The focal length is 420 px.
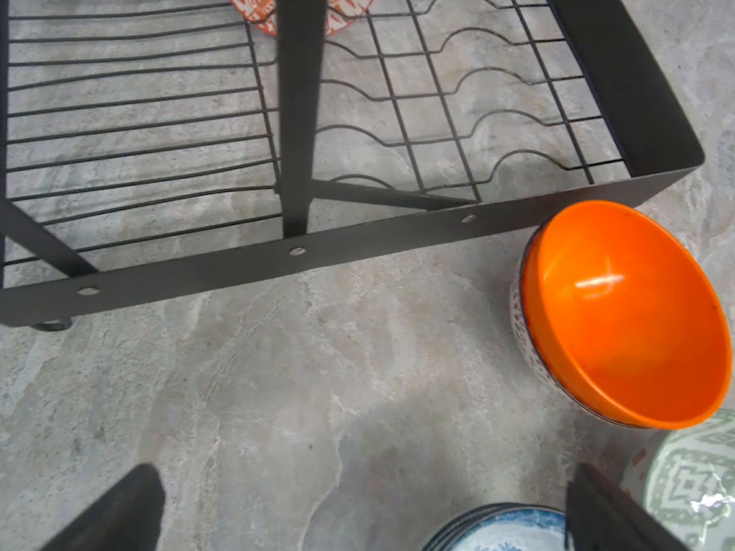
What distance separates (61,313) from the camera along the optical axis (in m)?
0.211

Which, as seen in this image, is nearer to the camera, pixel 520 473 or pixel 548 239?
pixel 548 239

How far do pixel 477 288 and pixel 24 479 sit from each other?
27.0cm

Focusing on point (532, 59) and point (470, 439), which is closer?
point (470, 439)

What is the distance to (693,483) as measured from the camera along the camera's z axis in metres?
0.257

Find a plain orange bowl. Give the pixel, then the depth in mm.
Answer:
(623, 316), 256 mm

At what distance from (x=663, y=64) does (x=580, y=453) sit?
0.337m

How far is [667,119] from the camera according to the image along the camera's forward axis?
0.268 metres

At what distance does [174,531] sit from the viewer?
22.0 cm

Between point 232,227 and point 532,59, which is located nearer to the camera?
point 232,227

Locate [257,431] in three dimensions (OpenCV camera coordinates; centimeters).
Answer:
(-6.1, 8.0, 23.8)

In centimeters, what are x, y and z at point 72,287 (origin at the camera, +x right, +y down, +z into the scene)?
(-13.1, 0.4, 18.4)

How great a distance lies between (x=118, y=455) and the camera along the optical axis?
224 millimetres

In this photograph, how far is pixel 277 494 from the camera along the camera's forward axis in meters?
0.232

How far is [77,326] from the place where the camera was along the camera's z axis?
237mm

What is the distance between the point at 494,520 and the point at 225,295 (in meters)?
0.179

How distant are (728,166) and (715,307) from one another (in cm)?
19.6

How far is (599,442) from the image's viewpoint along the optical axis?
270mm
